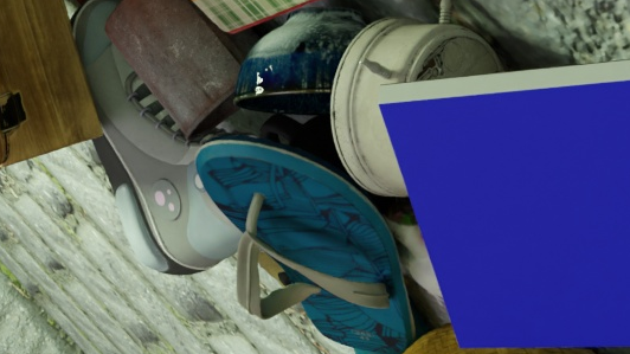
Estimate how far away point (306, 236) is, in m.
0.733
